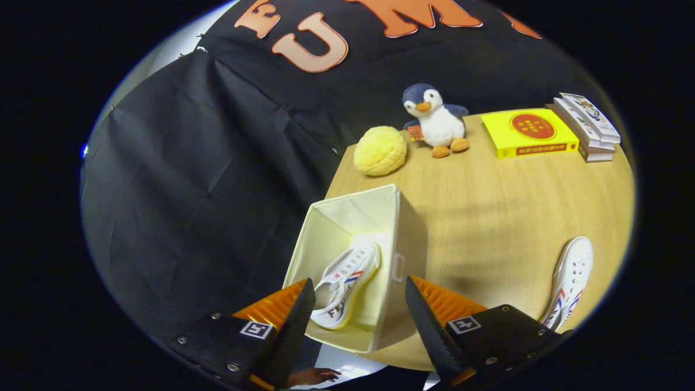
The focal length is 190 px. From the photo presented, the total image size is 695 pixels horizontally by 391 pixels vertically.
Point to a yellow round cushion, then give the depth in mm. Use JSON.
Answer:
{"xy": [379, 150], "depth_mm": 480}

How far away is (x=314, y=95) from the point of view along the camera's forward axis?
801 millimetres

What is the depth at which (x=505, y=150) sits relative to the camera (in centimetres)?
31.3

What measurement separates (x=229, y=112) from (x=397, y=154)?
0.832 metres

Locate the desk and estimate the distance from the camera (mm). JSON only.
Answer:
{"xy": [490, 219], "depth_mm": 288}

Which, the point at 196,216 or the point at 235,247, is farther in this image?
the point at 235,247

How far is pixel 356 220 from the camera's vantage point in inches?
14.86

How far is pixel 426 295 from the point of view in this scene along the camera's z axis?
101mm

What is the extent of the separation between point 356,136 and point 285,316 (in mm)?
1004

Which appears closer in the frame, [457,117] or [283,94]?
[457,117]

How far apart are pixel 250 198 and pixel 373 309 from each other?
0.734m

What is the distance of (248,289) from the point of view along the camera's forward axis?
68.1cm

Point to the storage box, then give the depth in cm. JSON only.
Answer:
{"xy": [405, 242], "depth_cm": 24.1}

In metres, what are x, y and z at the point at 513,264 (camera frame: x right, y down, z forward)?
(0.276, 0.128, 0.207)

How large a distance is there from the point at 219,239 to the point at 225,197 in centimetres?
20.6

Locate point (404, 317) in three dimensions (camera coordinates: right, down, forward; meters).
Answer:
(0.074, 0.185, 0.196)

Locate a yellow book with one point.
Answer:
[528, 131]

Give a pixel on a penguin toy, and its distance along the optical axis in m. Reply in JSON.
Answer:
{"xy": [435, 122], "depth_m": 0.411}

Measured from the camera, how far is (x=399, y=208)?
0.248 m

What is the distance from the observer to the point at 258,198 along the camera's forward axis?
2.710 feet

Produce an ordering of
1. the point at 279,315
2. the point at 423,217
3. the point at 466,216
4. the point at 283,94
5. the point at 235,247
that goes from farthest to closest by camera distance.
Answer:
the point at 283,94 → the point at 235,247 → the point at 423,217 → the point at 466,216 → the point at 279,315

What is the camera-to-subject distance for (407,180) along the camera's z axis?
0.492 m
